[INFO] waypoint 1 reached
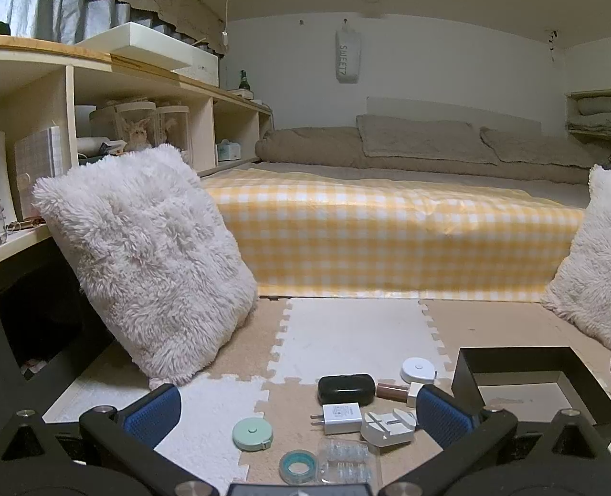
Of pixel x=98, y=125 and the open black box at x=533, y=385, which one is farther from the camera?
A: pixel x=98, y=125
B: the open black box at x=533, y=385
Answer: A: pixel x=98, y=125
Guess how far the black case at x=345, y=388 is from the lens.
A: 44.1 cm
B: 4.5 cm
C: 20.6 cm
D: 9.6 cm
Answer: A: 44.1 cm
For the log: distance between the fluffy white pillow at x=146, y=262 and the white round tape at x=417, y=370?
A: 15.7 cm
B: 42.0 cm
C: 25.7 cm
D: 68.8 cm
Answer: B: 42.0 cm
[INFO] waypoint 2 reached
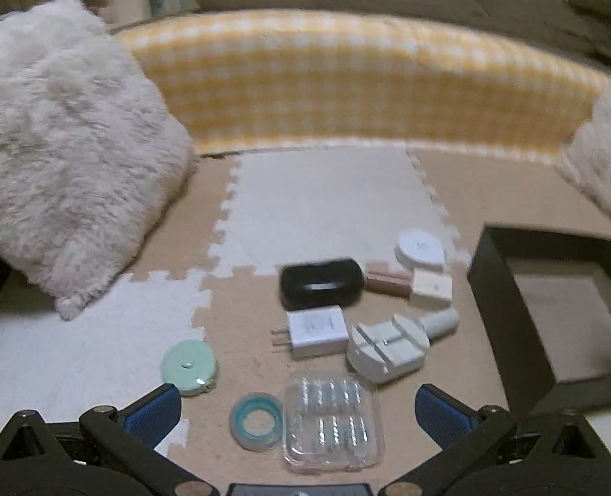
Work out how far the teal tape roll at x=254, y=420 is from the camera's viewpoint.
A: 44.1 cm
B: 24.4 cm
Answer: B: 24.4 cm
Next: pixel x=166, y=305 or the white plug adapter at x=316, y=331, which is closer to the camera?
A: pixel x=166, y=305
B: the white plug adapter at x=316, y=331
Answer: B: the white plug adapter at x=316, y=331
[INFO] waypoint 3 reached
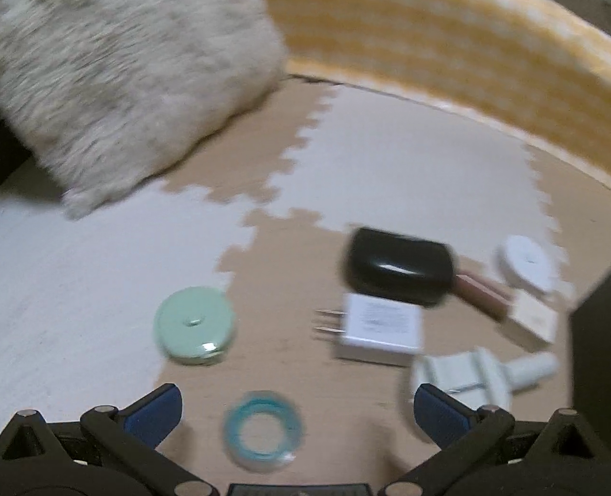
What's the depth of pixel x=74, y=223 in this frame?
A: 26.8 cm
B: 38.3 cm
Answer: A: 26.8 cm
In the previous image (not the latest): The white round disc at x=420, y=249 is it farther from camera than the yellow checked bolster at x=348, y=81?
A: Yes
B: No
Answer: B: No
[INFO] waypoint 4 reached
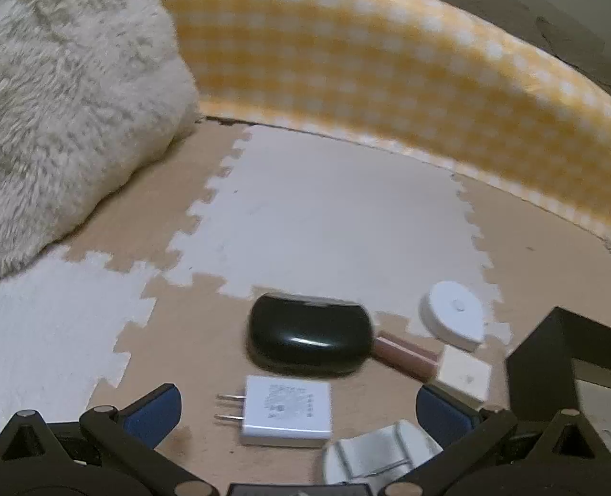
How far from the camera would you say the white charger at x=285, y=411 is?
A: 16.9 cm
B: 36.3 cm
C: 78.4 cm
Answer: A: 16.9 cm
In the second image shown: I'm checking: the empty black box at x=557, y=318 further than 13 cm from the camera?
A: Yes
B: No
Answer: A: Yes
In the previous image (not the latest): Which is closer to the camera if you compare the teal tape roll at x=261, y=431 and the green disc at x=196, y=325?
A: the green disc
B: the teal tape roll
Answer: B: the teal tape roll
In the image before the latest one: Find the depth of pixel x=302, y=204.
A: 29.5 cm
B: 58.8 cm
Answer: A: 29.5 cm
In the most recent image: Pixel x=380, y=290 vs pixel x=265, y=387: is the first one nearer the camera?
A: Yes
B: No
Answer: B: No
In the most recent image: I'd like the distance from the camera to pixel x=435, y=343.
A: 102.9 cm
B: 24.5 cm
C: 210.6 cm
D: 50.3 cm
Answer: B: 24.5 cm
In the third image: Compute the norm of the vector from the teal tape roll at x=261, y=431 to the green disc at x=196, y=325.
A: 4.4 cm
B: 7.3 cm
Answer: B: 7.3 cm
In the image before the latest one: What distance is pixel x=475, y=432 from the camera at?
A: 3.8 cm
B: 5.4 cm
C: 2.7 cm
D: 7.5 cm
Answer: D: 7.5 cm
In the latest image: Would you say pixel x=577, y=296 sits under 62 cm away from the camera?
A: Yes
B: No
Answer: A: Yes
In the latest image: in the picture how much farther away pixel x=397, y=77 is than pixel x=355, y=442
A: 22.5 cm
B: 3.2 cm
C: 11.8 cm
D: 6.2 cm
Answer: A: 22.5 cm
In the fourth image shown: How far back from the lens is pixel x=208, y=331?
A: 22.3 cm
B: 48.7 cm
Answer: A: 22.3 cm
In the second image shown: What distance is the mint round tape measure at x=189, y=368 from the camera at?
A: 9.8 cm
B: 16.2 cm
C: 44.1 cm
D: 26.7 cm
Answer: D: 26.7 cm
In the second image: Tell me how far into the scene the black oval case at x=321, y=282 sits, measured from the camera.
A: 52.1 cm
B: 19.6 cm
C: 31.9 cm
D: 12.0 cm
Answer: C: 31.9 cm
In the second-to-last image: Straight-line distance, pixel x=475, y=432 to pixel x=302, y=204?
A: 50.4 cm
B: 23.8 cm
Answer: B: 23.8 cm
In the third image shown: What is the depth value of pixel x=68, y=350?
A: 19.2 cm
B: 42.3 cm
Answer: A: 19.2 cm
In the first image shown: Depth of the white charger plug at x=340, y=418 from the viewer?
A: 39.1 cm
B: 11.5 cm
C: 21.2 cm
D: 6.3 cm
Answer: A: 39.1 cm
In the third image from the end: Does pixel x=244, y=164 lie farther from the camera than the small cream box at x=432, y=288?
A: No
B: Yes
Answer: B: Yes
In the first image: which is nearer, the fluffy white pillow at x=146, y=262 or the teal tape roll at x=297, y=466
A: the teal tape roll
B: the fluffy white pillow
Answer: A: the teal tape roll
